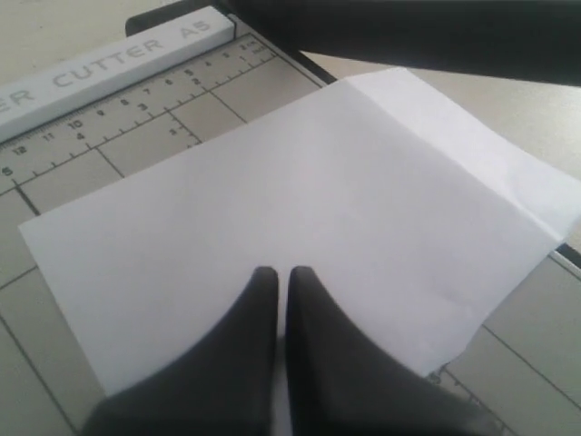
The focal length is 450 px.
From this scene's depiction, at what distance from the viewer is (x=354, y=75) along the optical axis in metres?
0.21

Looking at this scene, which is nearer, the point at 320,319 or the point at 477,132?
the point at 320,319

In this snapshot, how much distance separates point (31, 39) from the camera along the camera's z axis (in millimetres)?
253

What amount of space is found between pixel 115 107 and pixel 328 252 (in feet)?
0.33

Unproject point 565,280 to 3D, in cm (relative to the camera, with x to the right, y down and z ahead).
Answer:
(9.3, 2.8, 15.2)

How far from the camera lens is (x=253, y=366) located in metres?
0.07

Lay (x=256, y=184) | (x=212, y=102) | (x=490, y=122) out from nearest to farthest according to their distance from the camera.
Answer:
1. (x=256, y=184)
2. (x=212, y=102)
3. (x=490, y=122)

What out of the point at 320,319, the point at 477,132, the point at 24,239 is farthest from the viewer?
the point at 477,132

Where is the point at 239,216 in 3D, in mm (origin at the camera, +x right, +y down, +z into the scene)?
(-17, 6, 151)

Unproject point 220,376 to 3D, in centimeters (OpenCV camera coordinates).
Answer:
(-1.0, 2.6, 6.5)

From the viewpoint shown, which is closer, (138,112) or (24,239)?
(24,239)

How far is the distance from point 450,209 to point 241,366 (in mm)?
120

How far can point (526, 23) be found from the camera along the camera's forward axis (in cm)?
13.2

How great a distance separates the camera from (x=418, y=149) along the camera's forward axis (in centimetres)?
18.4

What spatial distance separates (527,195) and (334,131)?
8.1 centimetres

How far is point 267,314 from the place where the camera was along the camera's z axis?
0.291 ft

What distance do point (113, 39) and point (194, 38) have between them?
0.09m

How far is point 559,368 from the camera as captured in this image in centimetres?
13.3

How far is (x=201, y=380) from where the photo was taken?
6.3 centimetres

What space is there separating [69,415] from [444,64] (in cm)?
15.4

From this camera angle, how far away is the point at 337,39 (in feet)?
0.62

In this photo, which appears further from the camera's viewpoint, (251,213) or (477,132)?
(477,132)

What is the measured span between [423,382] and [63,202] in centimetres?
12.6
